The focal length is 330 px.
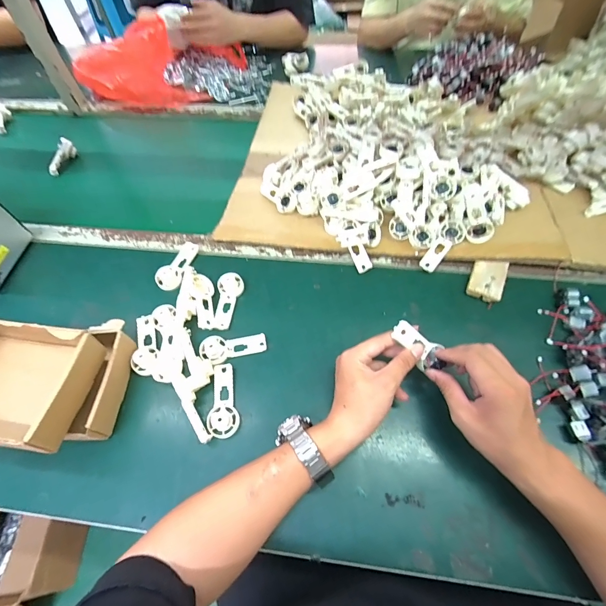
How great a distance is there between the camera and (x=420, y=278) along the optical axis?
0.529 metres

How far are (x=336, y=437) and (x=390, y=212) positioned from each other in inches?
14.97

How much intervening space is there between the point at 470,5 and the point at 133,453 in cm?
114.2

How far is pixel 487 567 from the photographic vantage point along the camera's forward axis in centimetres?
34.7

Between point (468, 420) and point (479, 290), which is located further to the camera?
point (479, 290)

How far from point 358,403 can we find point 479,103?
0.767 m

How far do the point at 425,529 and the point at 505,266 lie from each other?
39.4 cm

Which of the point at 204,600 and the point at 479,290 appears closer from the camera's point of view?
the point at 204,600

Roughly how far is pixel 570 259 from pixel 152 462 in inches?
26.39

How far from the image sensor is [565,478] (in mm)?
324

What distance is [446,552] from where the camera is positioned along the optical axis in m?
0.355

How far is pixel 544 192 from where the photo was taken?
591 mm

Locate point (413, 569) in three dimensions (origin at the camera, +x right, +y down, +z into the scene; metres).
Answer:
(0.117, 0.284, 0.348)

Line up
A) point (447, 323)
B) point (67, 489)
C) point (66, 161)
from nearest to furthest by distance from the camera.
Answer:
point (67, 489) → point (447, 323) → point (66, 161)

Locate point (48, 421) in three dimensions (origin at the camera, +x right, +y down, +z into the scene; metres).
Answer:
(-0.274, 0.128, 0.352)

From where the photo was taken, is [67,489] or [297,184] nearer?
[67,489]

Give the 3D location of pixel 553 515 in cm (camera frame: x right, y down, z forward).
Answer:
(24.9, 21.1, 32.4)

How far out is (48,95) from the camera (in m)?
0.942

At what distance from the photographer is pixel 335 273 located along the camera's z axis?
54.6cm

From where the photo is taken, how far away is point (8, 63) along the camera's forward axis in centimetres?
100.8

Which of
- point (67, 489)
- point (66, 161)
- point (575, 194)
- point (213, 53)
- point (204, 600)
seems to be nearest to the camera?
point (204, 600)

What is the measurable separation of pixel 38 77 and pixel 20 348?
3.207ft

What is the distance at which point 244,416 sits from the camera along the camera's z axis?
0.436 meters
